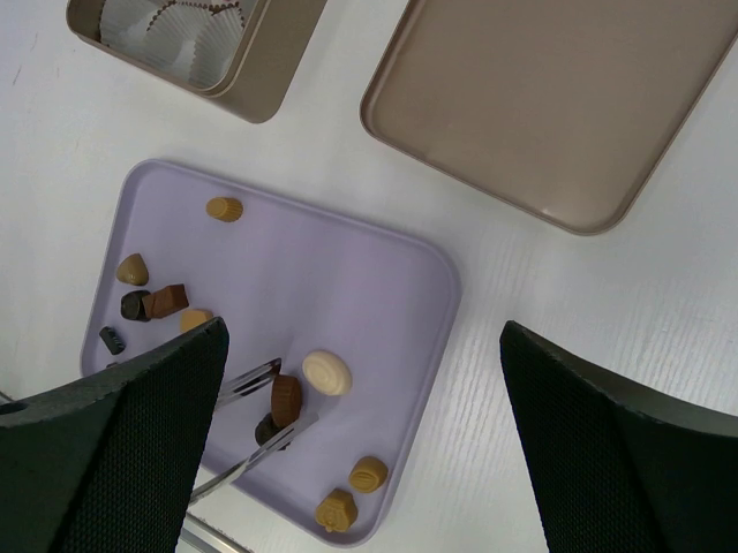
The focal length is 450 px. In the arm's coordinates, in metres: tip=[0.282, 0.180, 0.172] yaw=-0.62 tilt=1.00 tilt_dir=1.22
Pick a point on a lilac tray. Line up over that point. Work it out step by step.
Lilac tray: at (301, 279)
Going straight down, the gripper lands at: (458, 319)
Gap right in the picture ≈ -0.116 m
Gap up in the picture ≈ 0.028 m
Picture right, in the arm's axes = (cos(yaw), sin(yaw)) = (cos(-0.62), sin(-0.62)) = (0.814, -0.581)
Picture up, in the arm's axes = (-sin(yaw), cos(yaw)) = (0.581, 0.814)
Move = gap right · picture right + gap up · picture up = -0.116 · (0.814, -0.581) + 0.028 · (0.581, 0.814) = (-0.078, 0.090) m
New position = tip + move = (0.282, 0.180) + (-0.078, 0.090) = (0.204, 0.270) m
Length of the move = √((-0.078)² + 0.090²) = 0.119 m
Lined up to begin with (within 0.02 m)? 0.119 ≥ 0.02, so no
